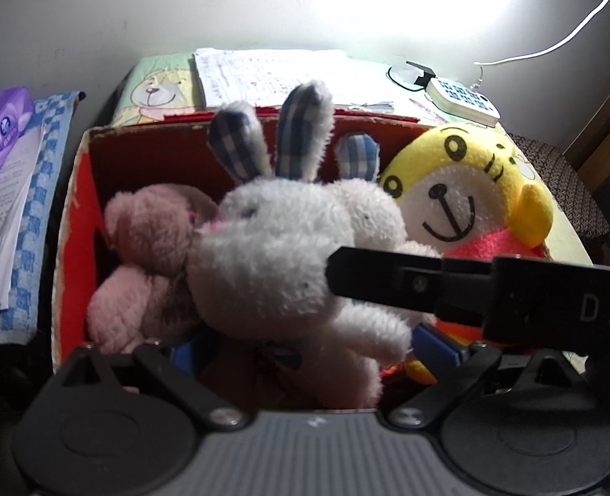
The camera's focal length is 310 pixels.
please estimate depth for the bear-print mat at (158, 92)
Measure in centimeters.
I'd say 37.1 cm.
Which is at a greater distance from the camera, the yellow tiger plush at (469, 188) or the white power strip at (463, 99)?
It's the white power strip.
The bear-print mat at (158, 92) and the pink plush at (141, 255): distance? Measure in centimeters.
Roughly 35.2 cm.
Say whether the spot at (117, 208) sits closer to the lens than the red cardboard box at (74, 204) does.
Nope
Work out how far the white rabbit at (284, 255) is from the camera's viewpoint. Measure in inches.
Around 4.1 in.
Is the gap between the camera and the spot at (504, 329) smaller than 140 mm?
Yep
